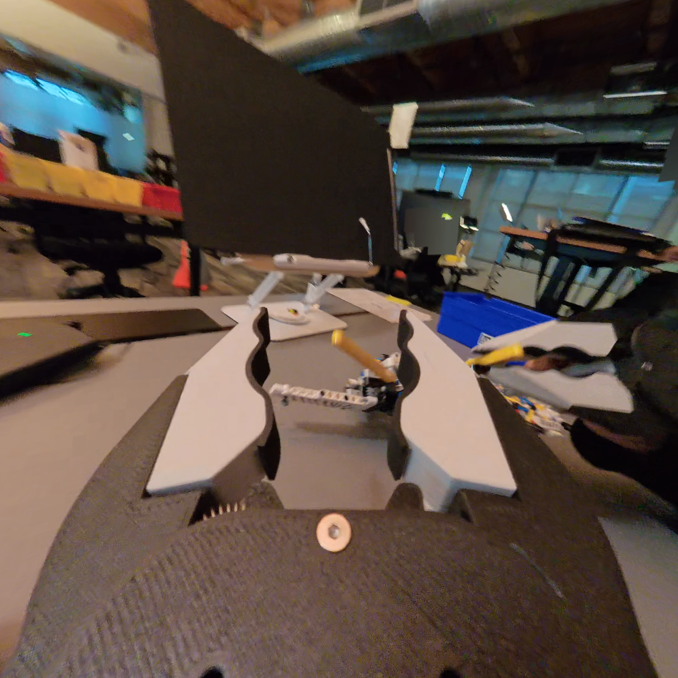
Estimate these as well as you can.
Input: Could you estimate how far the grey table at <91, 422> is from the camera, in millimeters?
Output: 252 millimeters
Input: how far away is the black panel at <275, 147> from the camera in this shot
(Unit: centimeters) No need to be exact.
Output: 42 centimeters
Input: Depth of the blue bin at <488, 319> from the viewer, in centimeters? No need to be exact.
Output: 63 centimeters
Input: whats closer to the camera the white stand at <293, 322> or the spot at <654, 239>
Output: The white stand at <293, 322>
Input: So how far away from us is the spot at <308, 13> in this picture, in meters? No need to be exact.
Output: 3.81 meters
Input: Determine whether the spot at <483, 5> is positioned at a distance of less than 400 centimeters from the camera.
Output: Yes
